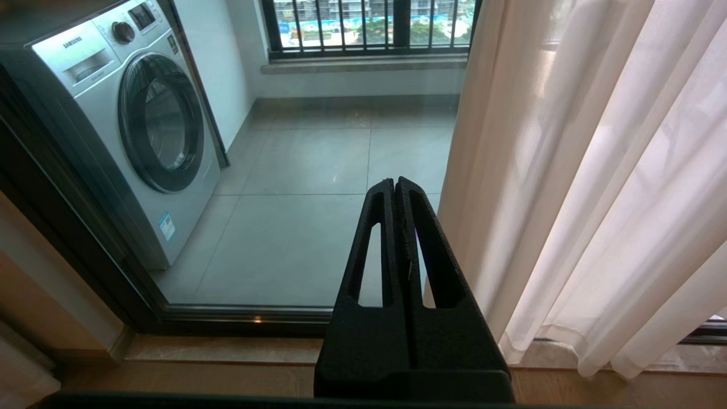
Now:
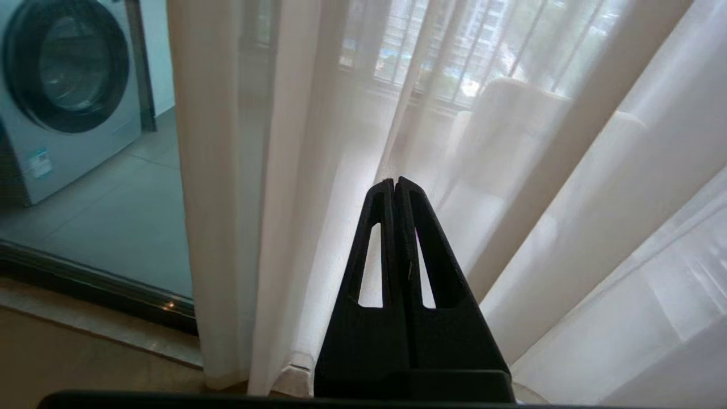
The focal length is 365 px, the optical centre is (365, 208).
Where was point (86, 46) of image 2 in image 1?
[166, 104]
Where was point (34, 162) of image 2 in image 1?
[163, 227]
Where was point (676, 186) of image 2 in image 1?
out of view
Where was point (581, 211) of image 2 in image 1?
out of view
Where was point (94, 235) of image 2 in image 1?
[235, 276]
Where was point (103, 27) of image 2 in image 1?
[172, 80]
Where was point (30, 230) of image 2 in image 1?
[182, 289]
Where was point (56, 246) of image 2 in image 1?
[211, 296]
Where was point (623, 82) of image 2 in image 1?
out of view
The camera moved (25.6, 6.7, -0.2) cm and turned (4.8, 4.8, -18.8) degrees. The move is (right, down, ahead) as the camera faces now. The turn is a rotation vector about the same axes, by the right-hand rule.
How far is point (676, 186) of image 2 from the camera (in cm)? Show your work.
Match in image 1: out of view, so can't triangulate
Depth by eye: about 45.5 cm
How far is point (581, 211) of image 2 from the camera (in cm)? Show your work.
Match in image 1: out of view, so can't triangulate
Depth by eye: about 50.8 cm
